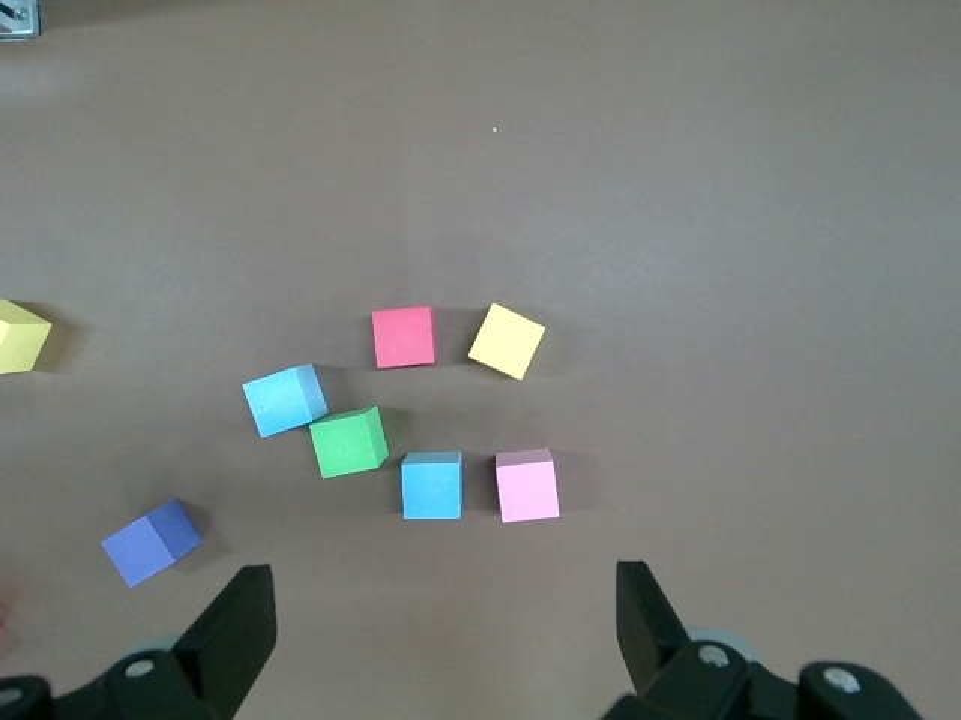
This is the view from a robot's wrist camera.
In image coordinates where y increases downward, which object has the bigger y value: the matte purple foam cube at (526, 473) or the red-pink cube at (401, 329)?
the matte purple foam cube
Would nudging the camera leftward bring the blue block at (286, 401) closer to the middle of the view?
yes
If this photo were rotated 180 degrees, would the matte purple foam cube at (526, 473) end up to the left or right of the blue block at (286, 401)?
left
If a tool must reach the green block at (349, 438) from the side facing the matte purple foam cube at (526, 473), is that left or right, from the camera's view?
right
